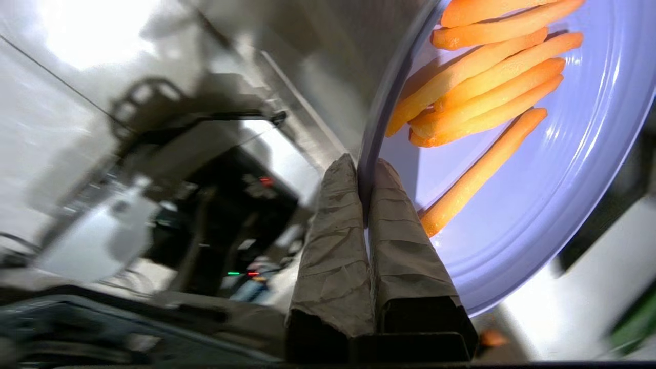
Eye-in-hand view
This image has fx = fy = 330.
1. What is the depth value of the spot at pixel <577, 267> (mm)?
562
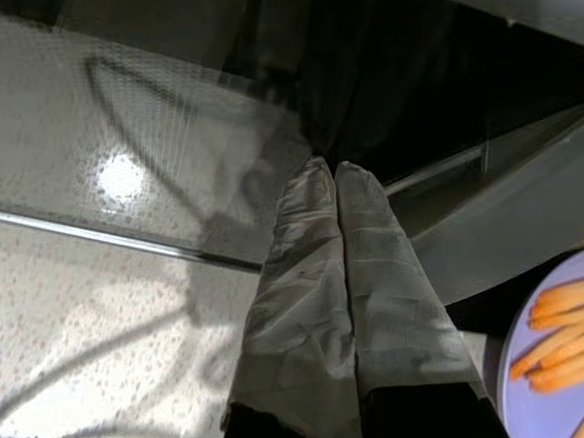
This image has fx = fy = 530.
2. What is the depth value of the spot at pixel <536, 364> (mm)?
343
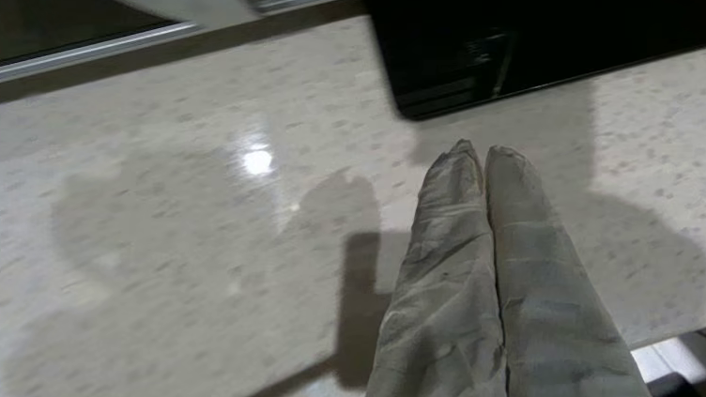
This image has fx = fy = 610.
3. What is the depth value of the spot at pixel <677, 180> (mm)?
216
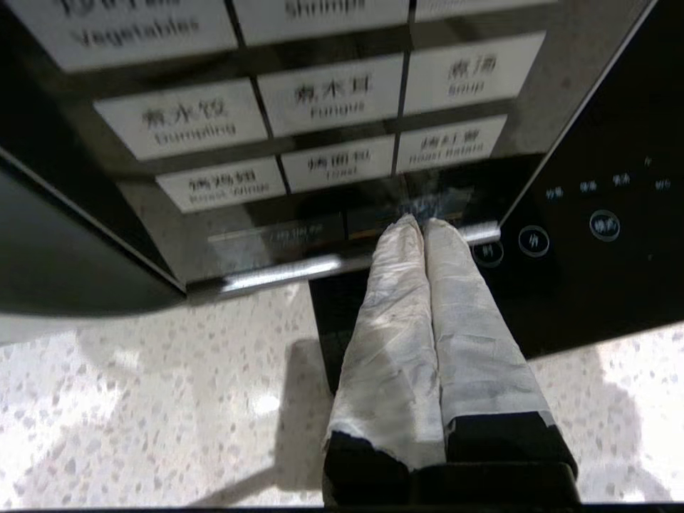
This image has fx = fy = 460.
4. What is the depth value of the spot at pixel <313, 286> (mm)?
174
